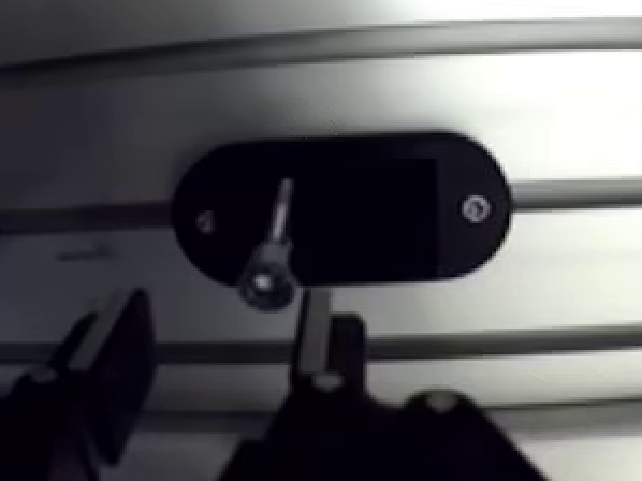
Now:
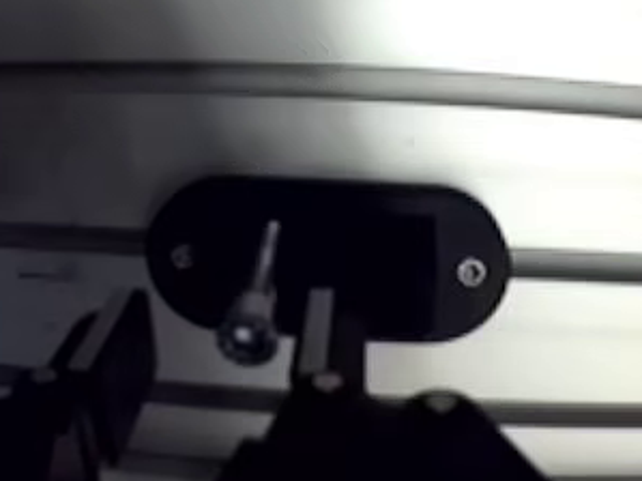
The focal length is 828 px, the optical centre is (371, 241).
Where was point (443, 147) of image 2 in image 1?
[442, 94]
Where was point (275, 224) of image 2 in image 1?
[288, 181]
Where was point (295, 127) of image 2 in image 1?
[301, 90]
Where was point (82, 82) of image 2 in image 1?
[100, 72]
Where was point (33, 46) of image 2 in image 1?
[50, 44]
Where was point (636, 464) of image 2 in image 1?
out of view
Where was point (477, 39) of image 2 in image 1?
out of view
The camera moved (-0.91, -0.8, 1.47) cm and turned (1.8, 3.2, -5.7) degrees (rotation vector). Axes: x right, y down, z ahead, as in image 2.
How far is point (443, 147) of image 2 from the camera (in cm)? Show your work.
Same point in image 1: (442, 94)
Lens distortion: small
Corrected for the turn = (442, 94) rotated by (-1.8, -3.2, 5.7) degrees = (408, 127)
Disparity in x = 408 − 443 = -35 px
Pixels from centre = 408 − 371 = 37 px
Depth = (focal length × move right − pixels from centre × move ahead) / disparity = (828 × (-0.91) − 37 × 1.47) / (-35) = (-753.48 − 54.39) / (-35) = -807.87 / (-35) = 23.1 cm
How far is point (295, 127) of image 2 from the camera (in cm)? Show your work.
Same point in image 1: (301, 90)
Lens distortion: small
Corrected for the turn = (301, 90) rotated by (-1.8, -3.2, 5.7) degrees = (269, 107)
Disparity in x = 269 − 295 = -26 px
Pixels from centre = 269 − 371 = -102 px
Depth = (focal length × move right − pixels from centre × move ahead) / disparity = (828 × (-0.91) − (-102) × 1.47) / (-26) = (-753.48 − (-149.94)) / (-26) = -603.54 / (-26) = 23.2 cm
